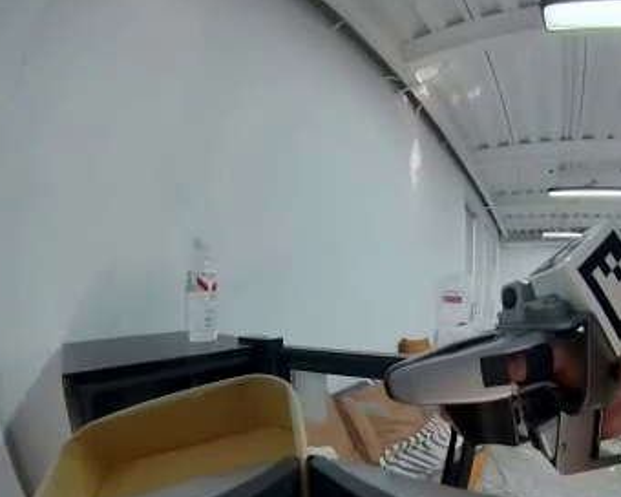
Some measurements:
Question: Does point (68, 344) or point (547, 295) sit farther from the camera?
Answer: point (68, 344)

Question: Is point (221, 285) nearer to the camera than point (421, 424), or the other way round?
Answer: point (221, 285)

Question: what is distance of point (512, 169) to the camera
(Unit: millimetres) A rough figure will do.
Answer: 3473

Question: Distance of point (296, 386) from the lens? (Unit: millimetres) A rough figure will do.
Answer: 487

